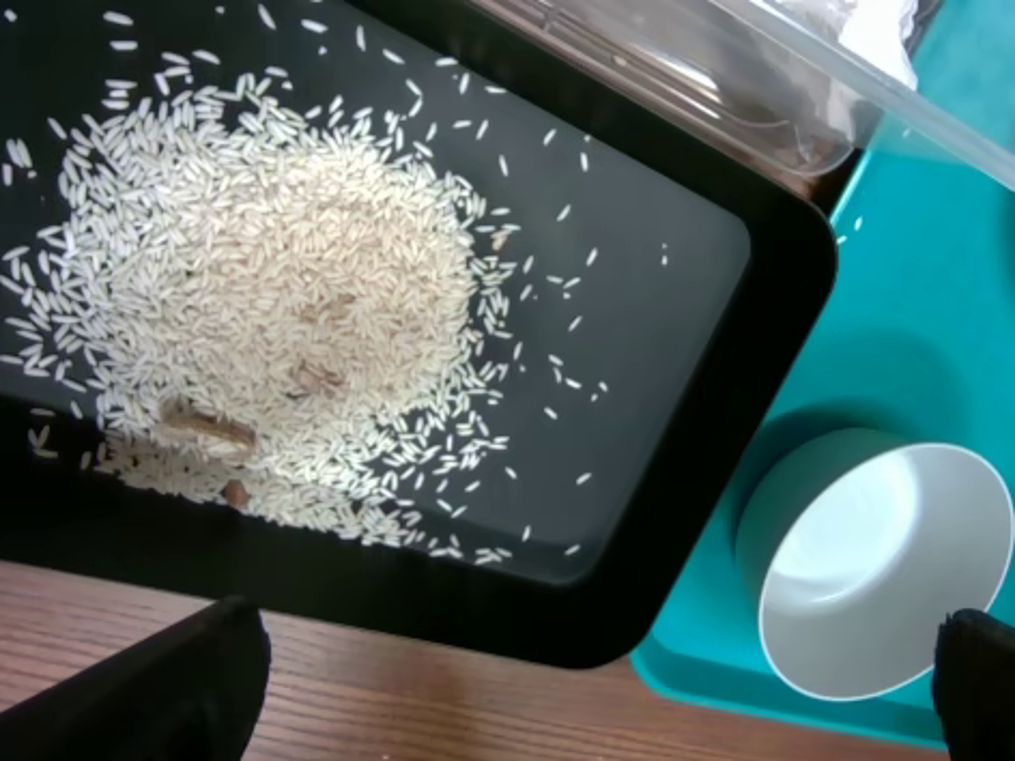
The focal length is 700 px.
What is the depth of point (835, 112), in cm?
23.0
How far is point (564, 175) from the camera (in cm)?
23.9
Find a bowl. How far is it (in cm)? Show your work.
Pixel: (876, 519)
Edge pixels: (738, 565), (1007, 565)
Apparent size = 1007 − 738 = 269 px
Physical size ≈ 11.8 cm
Depth = focal length × physical size ÷ apparent size = 700 × 11.8 ÷ 269 = 30.7 cm
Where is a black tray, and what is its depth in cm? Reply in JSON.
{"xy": [695, 325], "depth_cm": 27.3}
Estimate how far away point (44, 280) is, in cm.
20.5
